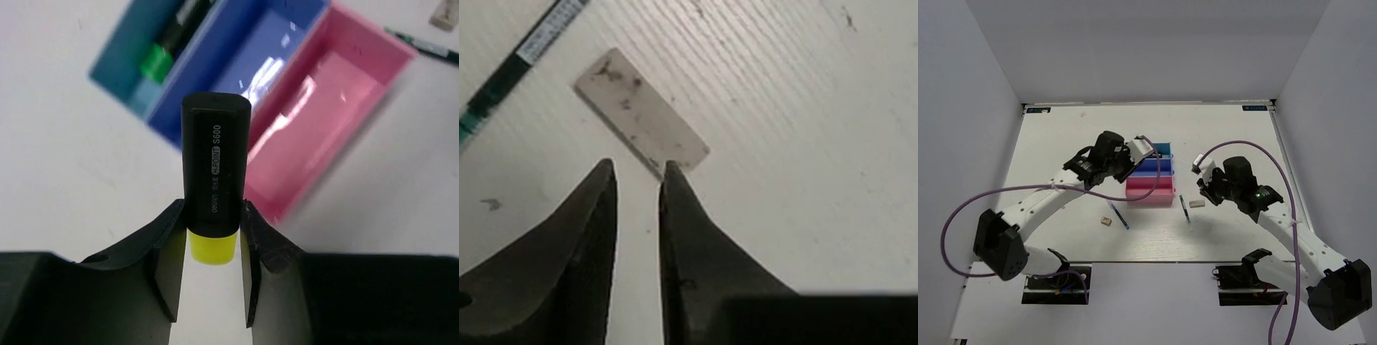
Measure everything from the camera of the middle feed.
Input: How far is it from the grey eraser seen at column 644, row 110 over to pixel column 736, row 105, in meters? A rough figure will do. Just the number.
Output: 0.04
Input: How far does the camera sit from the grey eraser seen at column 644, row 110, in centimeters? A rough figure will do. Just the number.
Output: 25
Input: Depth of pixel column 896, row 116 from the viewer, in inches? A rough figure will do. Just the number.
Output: 11
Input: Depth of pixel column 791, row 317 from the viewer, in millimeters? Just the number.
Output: 34
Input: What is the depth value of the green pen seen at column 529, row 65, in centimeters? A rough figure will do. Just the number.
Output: 25
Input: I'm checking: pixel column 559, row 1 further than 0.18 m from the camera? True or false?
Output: true
